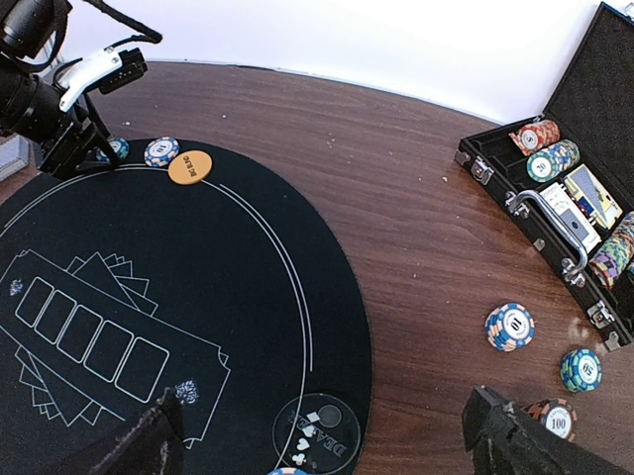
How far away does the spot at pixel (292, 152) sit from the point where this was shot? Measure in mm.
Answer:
Depth: 364 mm.
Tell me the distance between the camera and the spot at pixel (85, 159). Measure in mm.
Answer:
About 290 mm from the camera.
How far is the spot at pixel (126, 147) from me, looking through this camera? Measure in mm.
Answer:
Looks like 342 mm.
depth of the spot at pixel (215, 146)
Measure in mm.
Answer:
About 360 mm.
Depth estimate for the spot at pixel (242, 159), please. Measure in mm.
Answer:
Its depth is about 350 mm.
